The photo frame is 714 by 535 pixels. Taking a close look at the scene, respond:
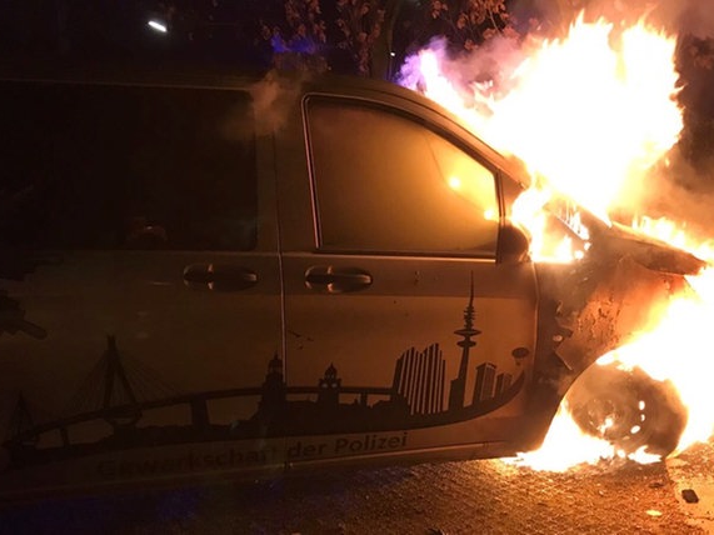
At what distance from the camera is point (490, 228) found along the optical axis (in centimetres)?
324

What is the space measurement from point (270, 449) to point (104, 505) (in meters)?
1.09

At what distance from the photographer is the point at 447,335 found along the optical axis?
3.14m

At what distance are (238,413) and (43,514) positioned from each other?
1.27 m

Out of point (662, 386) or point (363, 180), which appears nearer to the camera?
point (363, 180)

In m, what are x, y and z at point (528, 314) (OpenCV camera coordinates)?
(0.79, 0.22, 3.24)

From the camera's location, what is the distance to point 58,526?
11.3 ft

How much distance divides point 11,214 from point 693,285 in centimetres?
330

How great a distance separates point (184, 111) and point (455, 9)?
27.2 feet

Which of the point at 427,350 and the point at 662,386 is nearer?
the point at 427,350

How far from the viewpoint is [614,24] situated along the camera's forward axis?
505 centimetres

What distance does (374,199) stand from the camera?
313 centimetres

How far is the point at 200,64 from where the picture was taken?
317 cm

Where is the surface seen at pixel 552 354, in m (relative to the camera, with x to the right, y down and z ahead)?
(0.93, 0.41, 3.33)

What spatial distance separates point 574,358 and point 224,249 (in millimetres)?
1738

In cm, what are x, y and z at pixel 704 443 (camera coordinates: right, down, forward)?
(219, 111, 435)

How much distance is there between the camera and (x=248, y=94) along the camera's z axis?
3086 mm

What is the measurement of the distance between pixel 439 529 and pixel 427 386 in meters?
0.79

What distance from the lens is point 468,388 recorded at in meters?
3.22

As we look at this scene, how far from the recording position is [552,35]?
19.5 ft
